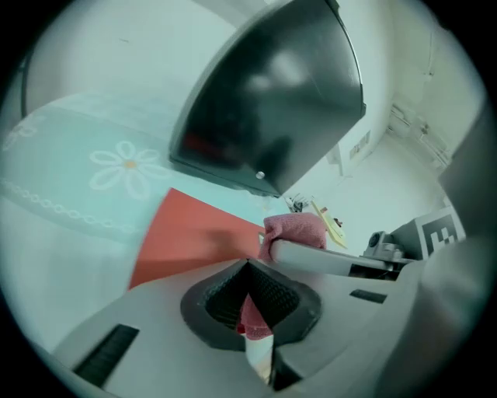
### What's the camera depth reading for the cloth @ (295, 232) in meters? Roughly is fine.
About 0.10 m.

### What depth would a depth sensor at the camera report for the book @ (193, 233) in meters? Roughly is fine.
About 0.13 m.

### Need depth of the point at (278, 287) from the camera. [meters] Roughly is fine.
About 0.06 m.

### How much distance separates the camera from the point at (150, 218) in meters? Roughly is fine.
About 0.13 m.

### Please verify whether the lens is less than 0.37 m from the point at (211, 213). Return a boolean.
True

### What distance separates the point at (230, 270) from the cloth @ (295, 232) in meters? Roughly is fine.
About 0.06 m.

